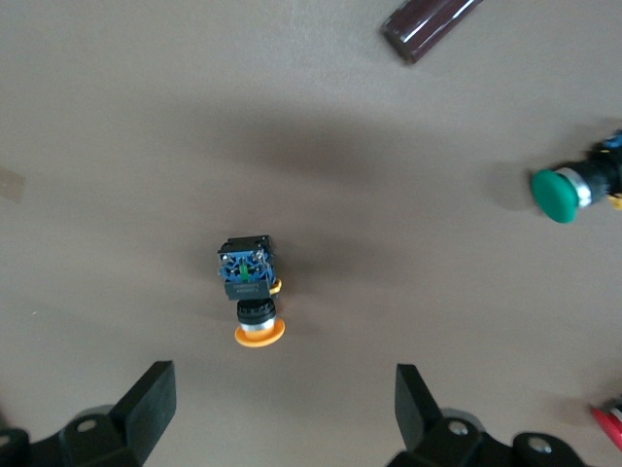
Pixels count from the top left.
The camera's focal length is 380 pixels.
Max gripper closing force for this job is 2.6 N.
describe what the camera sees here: An open black gripper faces a plain greyish surface with an orange-capped push button switch near the middle, a green-capped one at the right, a shiny dark brown object at the top and part of a red item at the lower right.
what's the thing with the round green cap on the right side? a push button switch
Report the point-to-point distance between the spot at pixel 514,452 and the button at 251,292. Give it in mm. Digits only. 199
In this image, which is closer: the spot at pixel 218,361 or the button at 251,292? button at 251,292
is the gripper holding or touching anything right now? No, the jaws are open and not touching anything.
Estimate depth: the spot at pixel 190,65. Give it in mm. Digits only. 243
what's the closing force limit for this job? The closing force limit is 2.6 N.
Estimate the distance from the camera to the spot at pixel 488,340. Give it in mm. Digits only. 311
